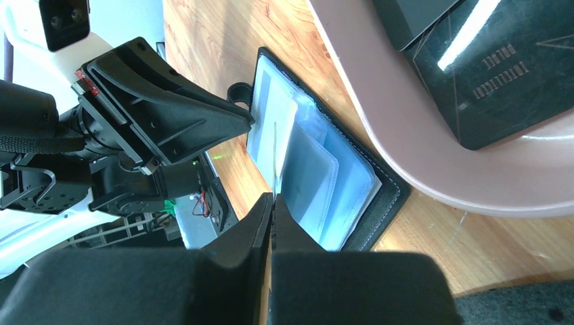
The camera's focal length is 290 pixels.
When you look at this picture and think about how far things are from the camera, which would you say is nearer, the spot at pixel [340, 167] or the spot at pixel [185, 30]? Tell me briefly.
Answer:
Looks like the spot at pixel [340, 167].
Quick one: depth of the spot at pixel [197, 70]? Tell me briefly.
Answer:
Roughly 394 mm.
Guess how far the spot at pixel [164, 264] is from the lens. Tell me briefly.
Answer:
Looks like 33 mm.
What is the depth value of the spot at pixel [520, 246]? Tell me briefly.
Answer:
I'd say 102 mm.
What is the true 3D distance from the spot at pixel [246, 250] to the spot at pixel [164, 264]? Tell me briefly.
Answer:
About 46 mm.
